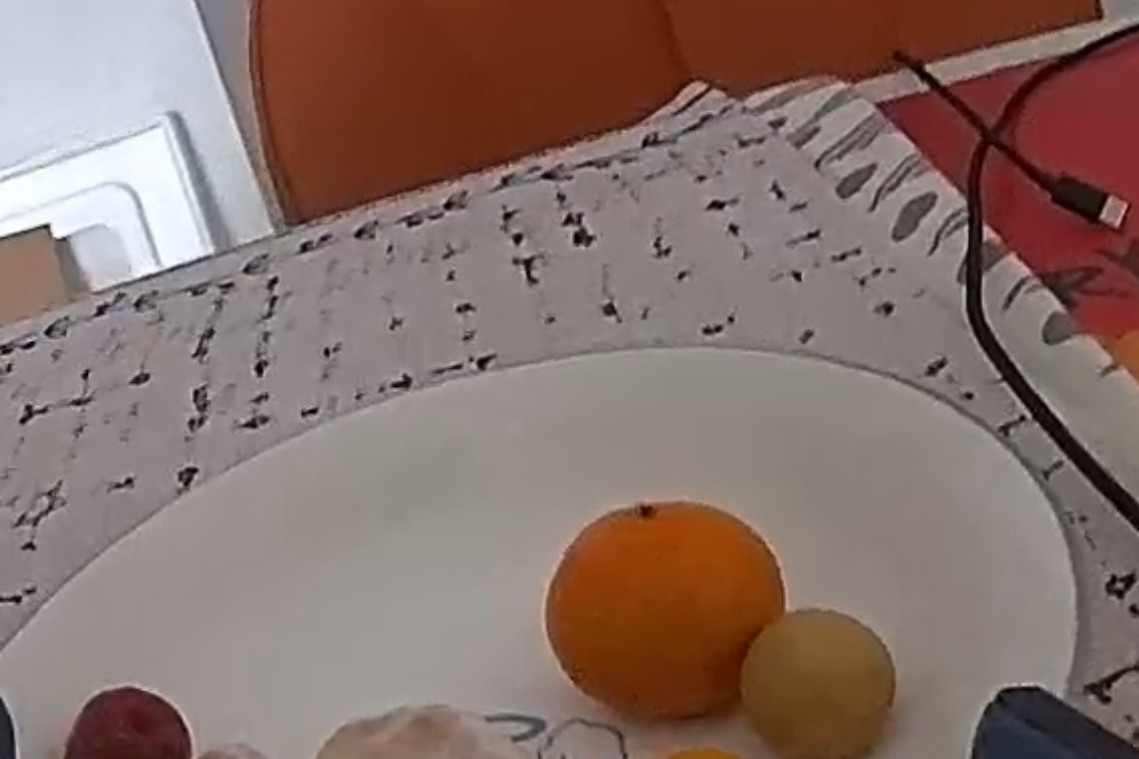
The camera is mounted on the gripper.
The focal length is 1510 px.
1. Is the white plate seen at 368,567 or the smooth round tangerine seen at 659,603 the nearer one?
Going with the smooth round tangerine.
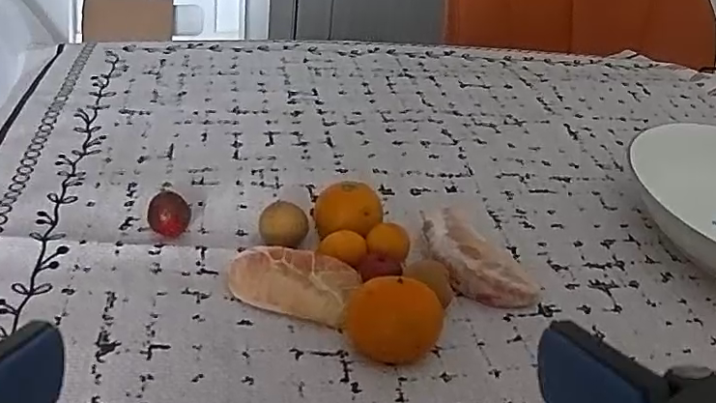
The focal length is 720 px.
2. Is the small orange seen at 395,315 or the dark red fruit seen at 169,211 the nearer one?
Going with the small orange.
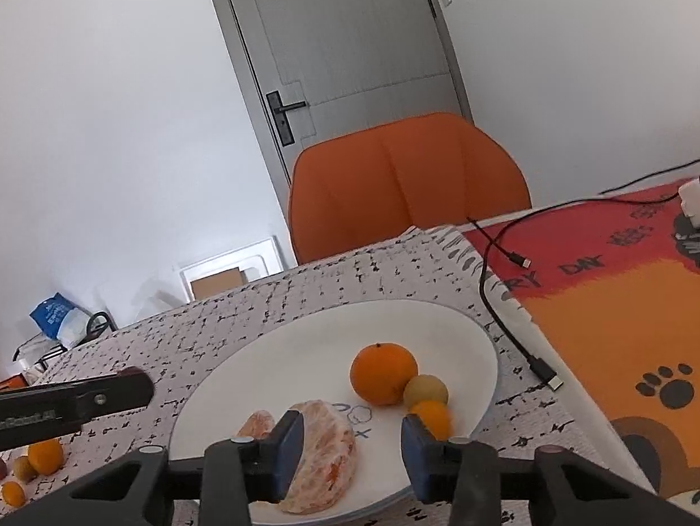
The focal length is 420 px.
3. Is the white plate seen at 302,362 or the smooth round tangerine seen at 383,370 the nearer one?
Going with the smooth round tangerine.
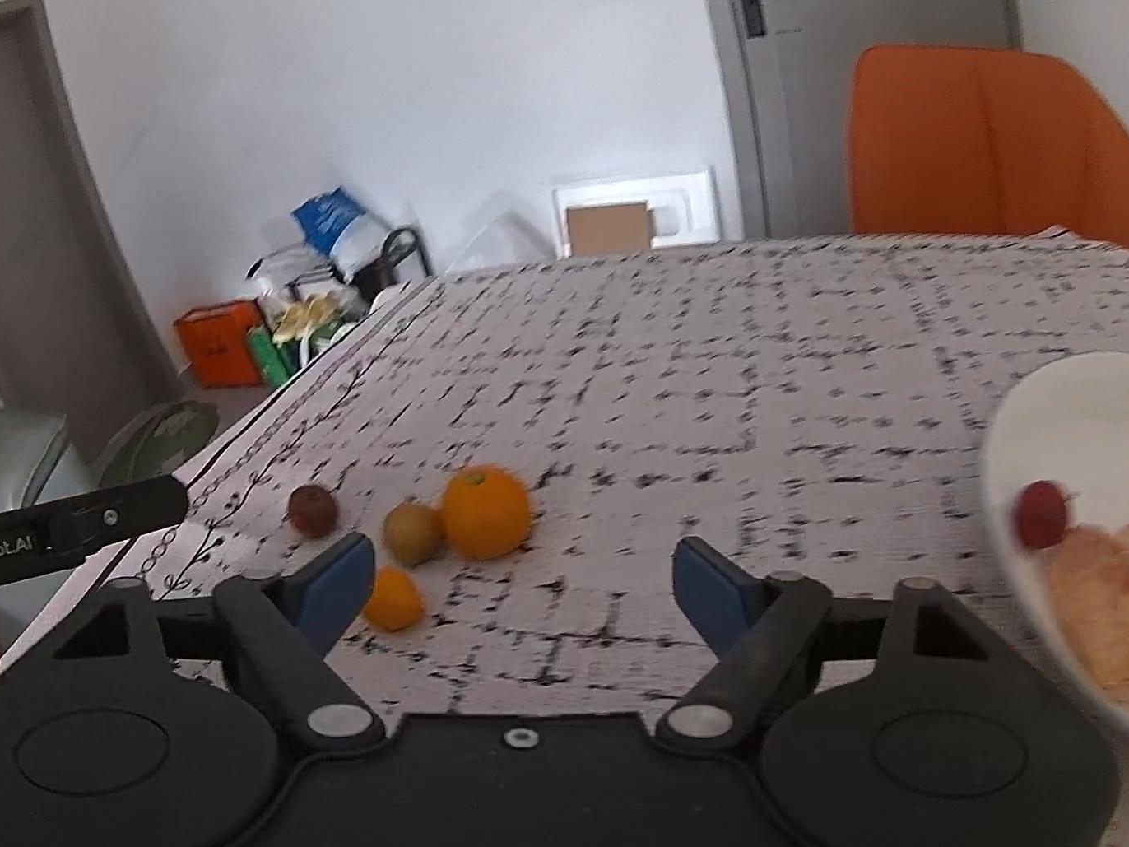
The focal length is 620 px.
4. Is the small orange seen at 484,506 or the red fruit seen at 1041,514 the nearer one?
Going with the red fruit.
